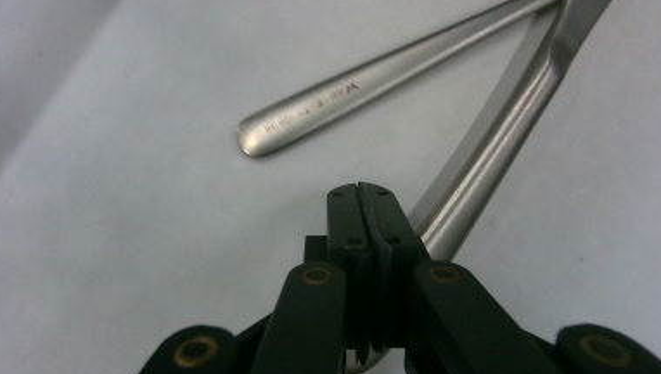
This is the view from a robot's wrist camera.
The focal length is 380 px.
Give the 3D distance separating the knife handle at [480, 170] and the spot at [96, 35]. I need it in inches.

About 4.9 inches apart.

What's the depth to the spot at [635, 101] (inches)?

Its depth is about 4.7 inches.

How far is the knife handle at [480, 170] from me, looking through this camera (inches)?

4.5 inches.

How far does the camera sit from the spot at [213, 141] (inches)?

Its depth is about 4.4 inches.

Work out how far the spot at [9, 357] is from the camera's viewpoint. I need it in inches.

That's 4.1 inches.

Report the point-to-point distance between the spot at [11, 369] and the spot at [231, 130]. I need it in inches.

Best guess: 3.6 inches.

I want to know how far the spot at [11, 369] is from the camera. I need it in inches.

Roughly 4.1 inches.

